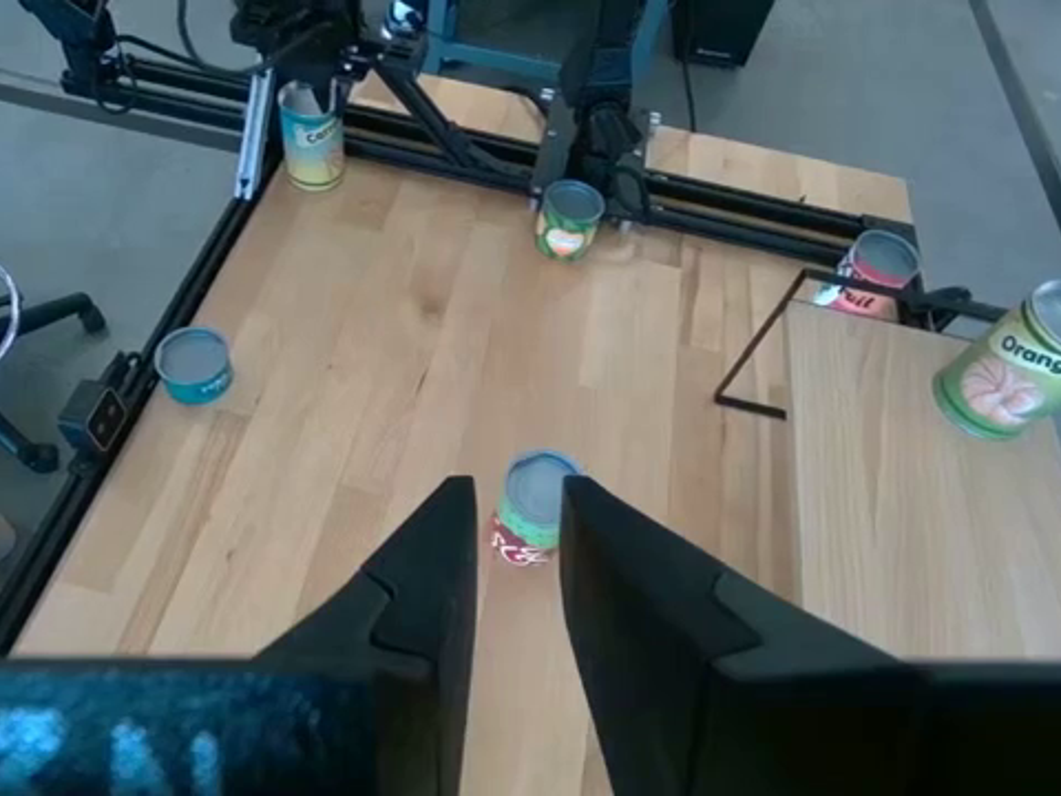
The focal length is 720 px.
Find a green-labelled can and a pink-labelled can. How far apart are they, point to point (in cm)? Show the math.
Green-labelled can: pixel (573, 202), depth ≈ 75.4 cm
Pink-labelled can: pixel (883, 255), depth ≈ 72.8 cm
Gap across the image ≈ 32.0 cm
Depth gap = 75.4 - 72.8 = 2.6 cm
Distance = √(gap across the image² + depth gap²) = √(32.0² + 2.6²) = 32.1 cm
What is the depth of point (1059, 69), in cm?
268.0
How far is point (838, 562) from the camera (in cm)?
44.9
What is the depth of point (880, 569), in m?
0.448
